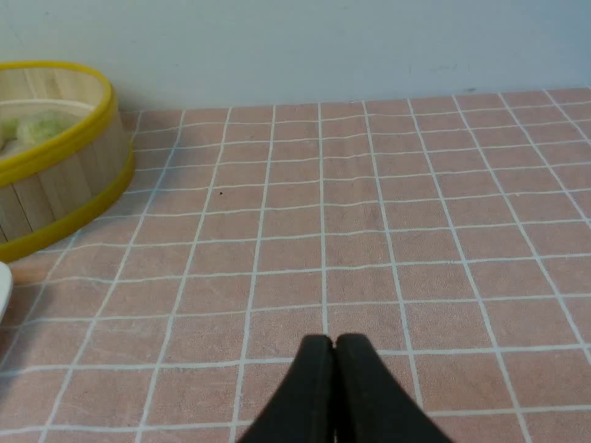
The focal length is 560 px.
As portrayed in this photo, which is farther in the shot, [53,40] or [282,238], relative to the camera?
[53,40]

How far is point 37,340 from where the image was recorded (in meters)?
0.345

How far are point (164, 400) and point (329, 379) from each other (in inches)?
9.04

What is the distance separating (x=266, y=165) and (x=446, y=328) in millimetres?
244

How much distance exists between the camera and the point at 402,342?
0.314 metres

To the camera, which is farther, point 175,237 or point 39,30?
point 39,30

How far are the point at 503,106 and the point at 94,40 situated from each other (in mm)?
421

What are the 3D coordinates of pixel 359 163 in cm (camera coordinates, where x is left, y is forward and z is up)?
(-5.7, 49.4, 5.2)

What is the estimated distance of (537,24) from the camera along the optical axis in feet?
1.830

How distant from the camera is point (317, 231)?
41.3cm

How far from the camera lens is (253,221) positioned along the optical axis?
43.4cm

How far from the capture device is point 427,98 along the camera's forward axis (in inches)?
23.50

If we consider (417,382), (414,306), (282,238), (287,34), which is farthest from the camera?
(287,34)

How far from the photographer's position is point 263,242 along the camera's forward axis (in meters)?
0.409

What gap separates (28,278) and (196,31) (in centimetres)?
30.4

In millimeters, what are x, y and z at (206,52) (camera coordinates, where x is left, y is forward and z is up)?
(92, 587, 175)

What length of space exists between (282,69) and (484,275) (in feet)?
1.108

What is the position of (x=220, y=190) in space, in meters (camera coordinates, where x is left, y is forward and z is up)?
(0.063, 0.477, 0.026)

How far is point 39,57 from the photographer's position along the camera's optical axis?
23.53 inches

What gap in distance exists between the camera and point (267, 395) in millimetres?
294

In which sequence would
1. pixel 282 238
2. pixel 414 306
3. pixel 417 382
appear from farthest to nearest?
pixel 282 238 → pixel 414 306 → pixel 417 382

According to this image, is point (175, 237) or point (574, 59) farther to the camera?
point (574, 59)

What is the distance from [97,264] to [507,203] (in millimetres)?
305
